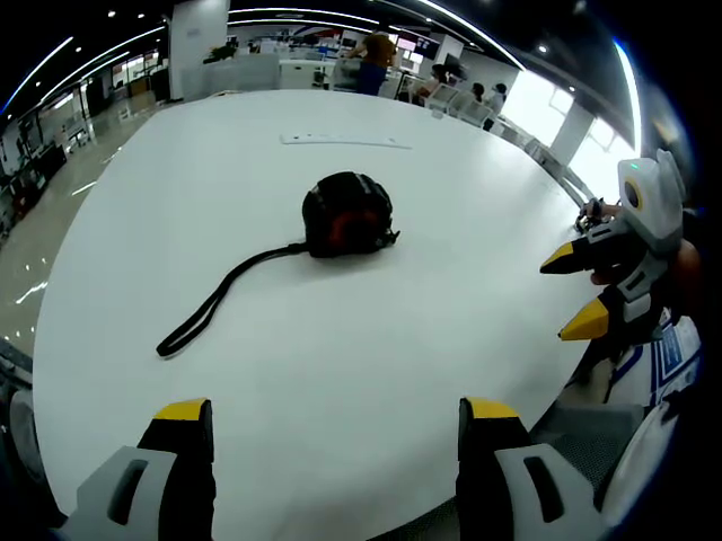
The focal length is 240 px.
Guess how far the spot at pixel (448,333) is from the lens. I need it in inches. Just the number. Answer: 9.4
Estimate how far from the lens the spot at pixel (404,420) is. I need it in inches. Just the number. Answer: 7.1
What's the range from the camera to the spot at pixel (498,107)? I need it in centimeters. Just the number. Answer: 270.2
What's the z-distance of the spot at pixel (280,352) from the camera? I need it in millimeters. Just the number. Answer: 196
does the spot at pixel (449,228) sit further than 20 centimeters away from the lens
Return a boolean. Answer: true
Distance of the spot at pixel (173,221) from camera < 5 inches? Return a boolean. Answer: false
